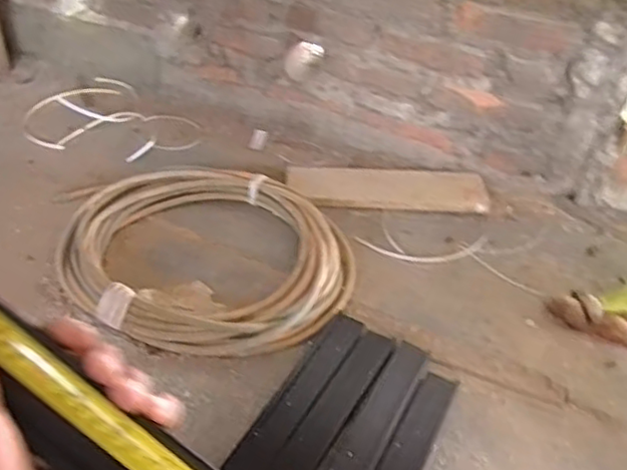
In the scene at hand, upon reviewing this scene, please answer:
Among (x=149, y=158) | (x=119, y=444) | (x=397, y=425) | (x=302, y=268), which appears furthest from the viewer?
(x=149, y=158)

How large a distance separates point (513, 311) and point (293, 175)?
1.478 feet

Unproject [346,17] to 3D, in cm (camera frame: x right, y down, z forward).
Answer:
(5.3, -40.0, 124.0)

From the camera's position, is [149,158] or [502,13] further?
[149,158]

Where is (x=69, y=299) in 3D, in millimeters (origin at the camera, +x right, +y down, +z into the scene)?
(-381, 101, 961)

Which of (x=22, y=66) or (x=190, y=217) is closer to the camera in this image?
(x=190, y=217)

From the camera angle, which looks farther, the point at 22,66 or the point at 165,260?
the point at 22,66

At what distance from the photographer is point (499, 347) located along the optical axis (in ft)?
3.18

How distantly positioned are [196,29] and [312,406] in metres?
0.88

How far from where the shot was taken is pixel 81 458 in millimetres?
301

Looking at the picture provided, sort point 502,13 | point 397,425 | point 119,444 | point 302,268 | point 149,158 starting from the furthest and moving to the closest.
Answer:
point 149,158, point 502,13, point 302,268, point 397,425, point 119,444

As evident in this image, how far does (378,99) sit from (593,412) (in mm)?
663

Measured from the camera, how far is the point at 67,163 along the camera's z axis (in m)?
1.23

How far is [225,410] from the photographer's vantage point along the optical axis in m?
0.85

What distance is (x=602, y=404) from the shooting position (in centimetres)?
92.1

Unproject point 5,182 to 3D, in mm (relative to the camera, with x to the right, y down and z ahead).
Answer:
(-593, -102, 1172)

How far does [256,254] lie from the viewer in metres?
1.15

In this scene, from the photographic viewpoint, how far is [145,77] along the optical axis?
1413mm

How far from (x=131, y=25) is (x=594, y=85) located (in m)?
0.90

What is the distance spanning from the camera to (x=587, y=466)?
844 millimetres

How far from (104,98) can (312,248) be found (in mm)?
733

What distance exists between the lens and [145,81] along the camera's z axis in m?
1.41

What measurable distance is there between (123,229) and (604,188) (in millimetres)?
832
